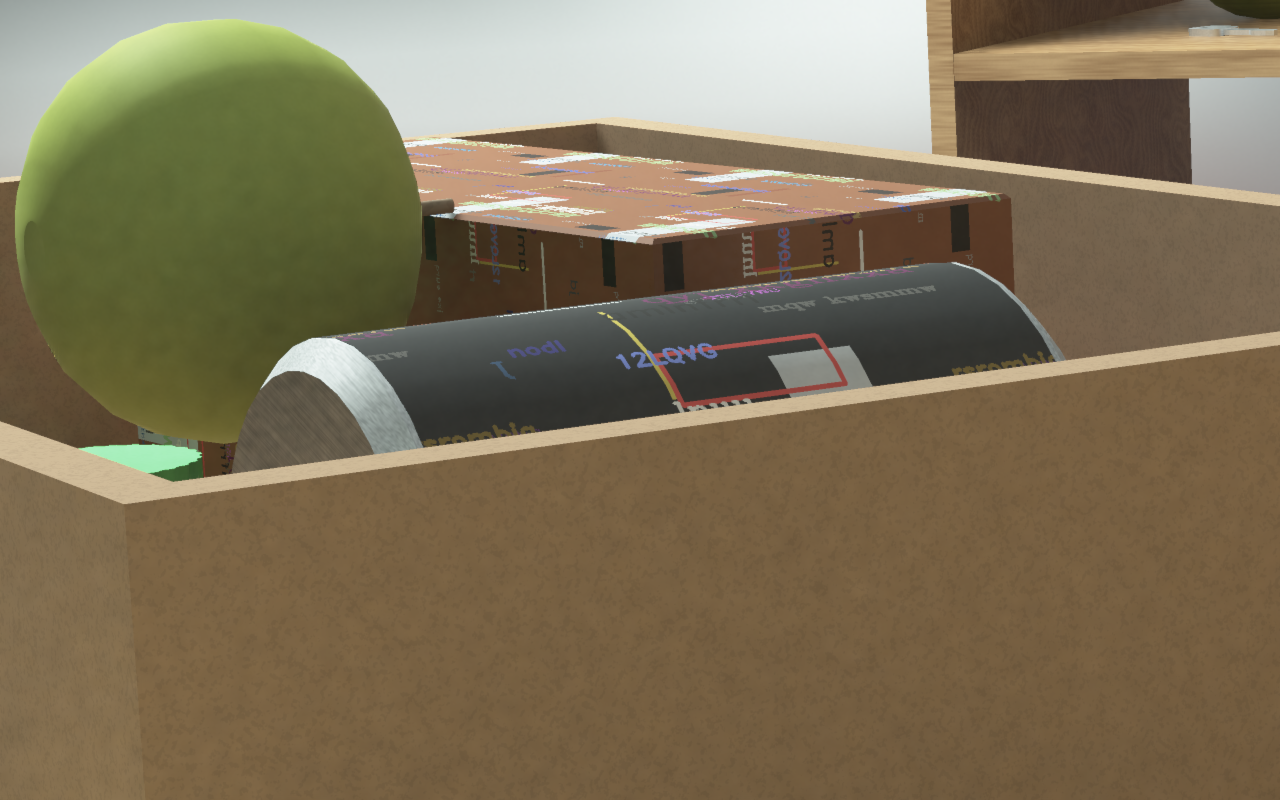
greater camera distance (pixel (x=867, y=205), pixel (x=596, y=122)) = pixel (x=596, y=122)
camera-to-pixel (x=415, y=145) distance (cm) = 83.9
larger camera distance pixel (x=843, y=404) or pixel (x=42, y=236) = pixel (x=42, y=236)
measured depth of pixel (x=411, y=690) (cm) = 49.5
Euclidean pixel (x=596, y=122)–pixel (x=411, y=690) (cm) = 43.1
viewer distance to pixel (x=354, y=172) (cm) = 67.2
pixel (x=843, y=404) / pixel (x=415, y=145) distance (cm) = 33.2
